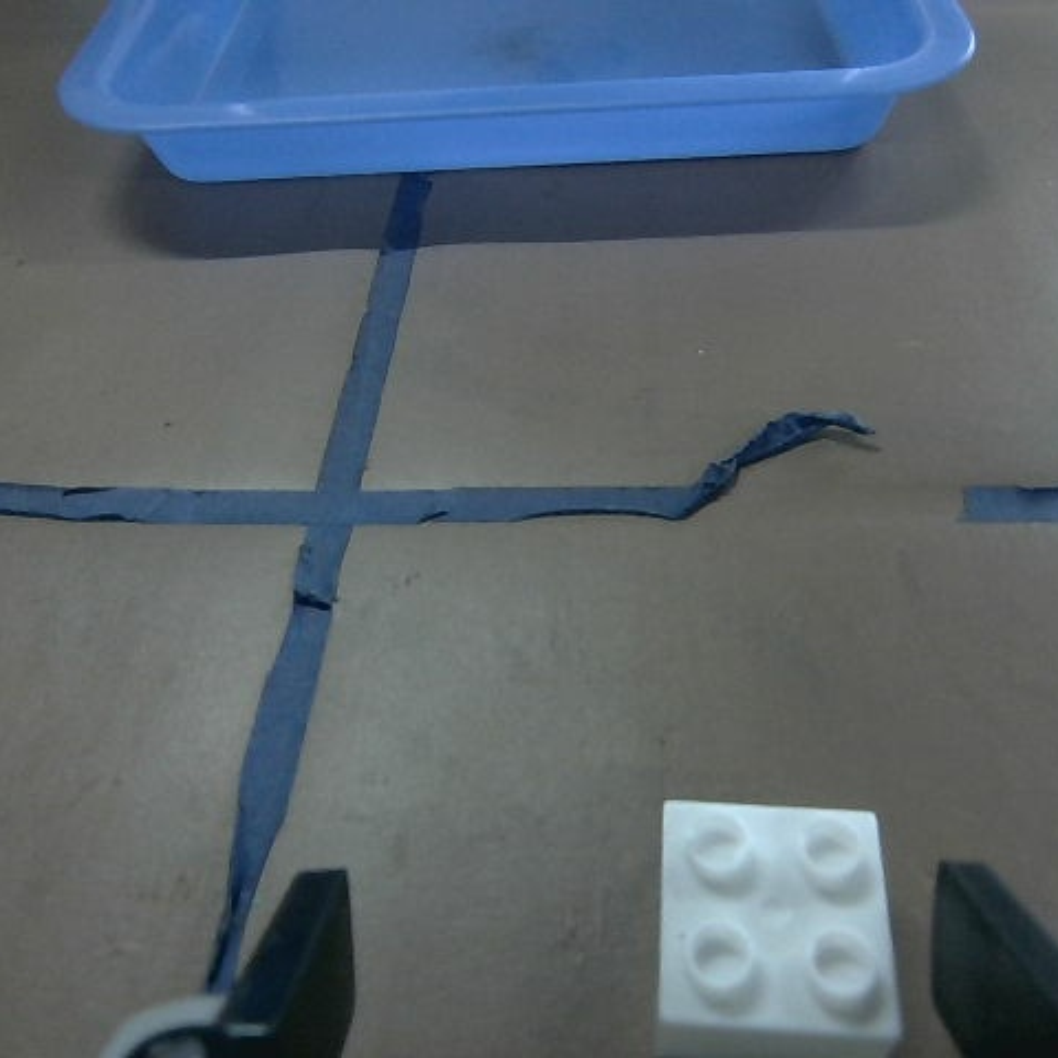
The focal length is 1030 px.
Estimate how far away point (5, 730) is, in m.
0.19
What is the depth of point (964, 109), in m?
0.32
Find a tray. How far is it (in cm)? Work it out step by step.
Position in the image: (629, 89)
Endpoints: (60, 90), (913, 90)
Size in pixels = 913 - 60 = 853 px
Real size: about 23.6 cm
Depth = focal length * real size / size in pixels = 1030 * 23.6 / 853 = 28.5 cm
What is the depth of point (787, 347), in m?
0.25
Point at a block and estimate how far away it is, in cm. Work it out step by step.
Position in the image: (774, 924)
Endpoints: (662, 930), (889, 930)
Size in pixels = 889 - 662 = 227 px
Real size: about 3.1 cm
Depth = focal length * real size / size in pixels = 1030 * 3.1 / 227 = 14.1 cm
